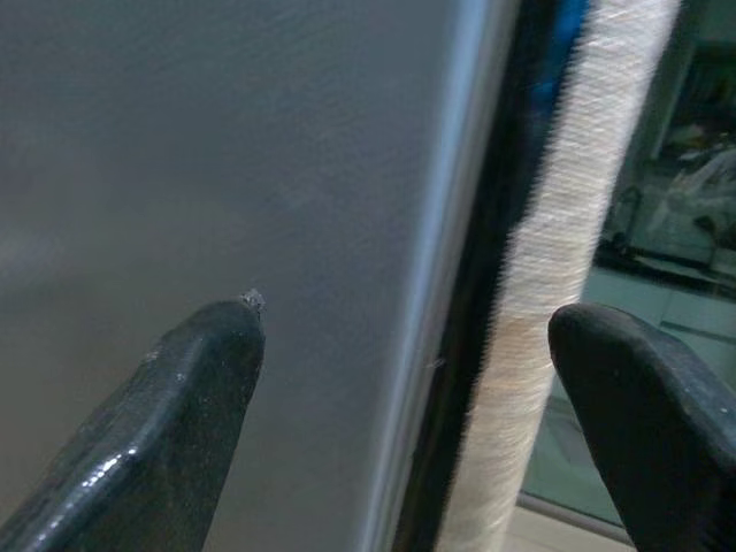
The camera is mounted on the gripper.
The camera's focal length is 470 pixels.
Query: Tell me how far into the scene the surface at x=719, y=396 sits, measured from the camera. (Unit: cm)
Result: 6.3 centimetres.
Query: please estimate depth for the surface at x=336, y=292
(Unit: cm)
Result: 12.9 centimetres.
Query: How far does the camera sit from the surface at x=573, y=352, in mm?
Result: 92 millimetres.
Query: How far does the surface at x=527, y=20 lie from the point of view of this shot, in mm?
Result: 105 millimetres.
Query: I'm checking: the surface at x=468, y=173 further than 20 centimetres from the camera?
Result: No.
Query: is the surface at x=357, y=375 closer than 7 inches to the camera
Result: Yes.
